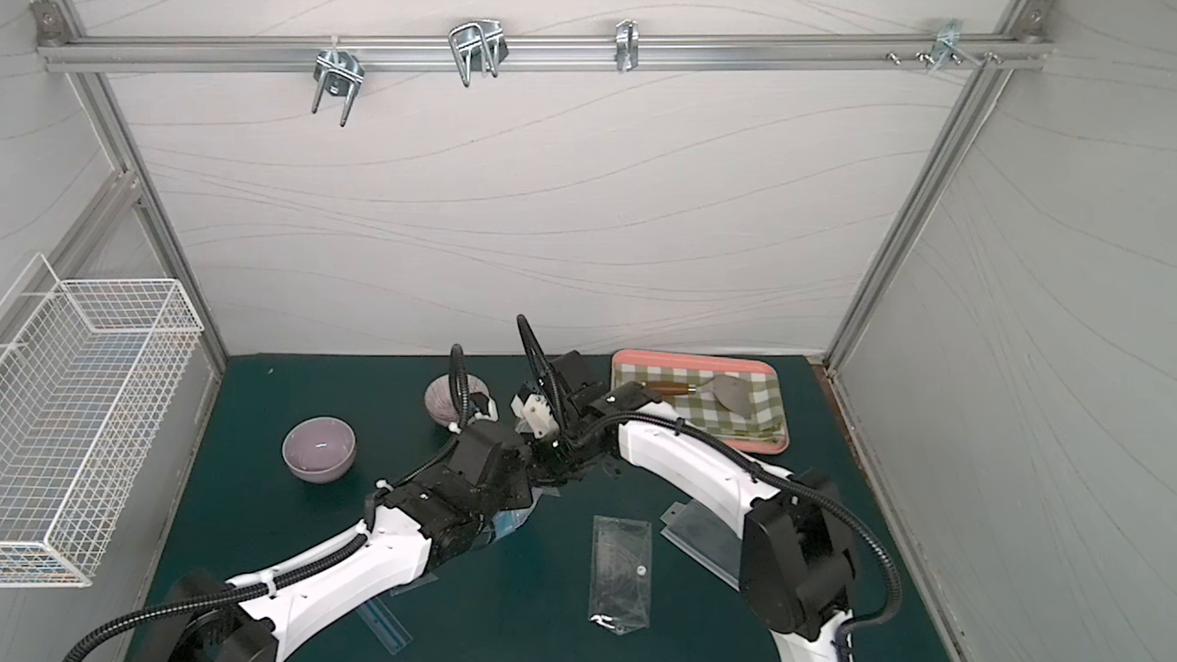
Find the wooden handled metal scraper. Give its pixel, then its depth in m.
(733, 392), 1.175 m
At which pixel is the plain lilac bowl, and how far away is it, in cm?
(320, 449), 107.0 cm
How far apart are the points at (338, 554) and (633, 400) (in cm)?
35.7
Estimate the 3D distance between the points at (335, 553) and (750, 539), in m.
0.348
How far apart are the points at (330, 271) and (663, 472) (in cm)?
72.0
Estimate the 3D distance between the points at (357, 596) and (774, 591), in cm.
35.6
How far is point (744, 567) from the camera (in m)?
0.578
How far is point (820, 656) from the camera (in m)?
0.588
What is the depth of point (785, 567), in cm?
54.0
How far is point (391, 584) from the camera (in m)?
0.584
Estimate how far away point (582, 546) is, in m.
0.985
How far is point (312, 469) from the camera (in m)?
1.034
